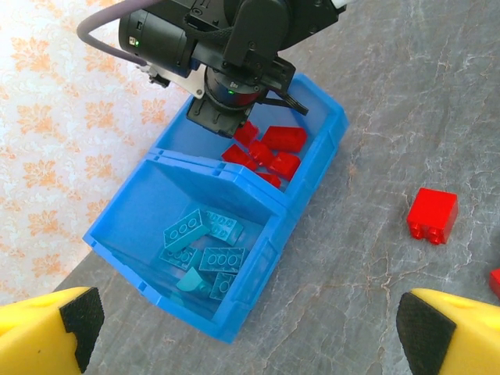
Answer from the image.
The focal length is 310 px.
To line up with the small red lego @ (x=233, y=155), the gripper must shift left.
I need to move sideways to line up with the blue lego @ (x=191, y=226), and the move is 7.8 cm to the left.
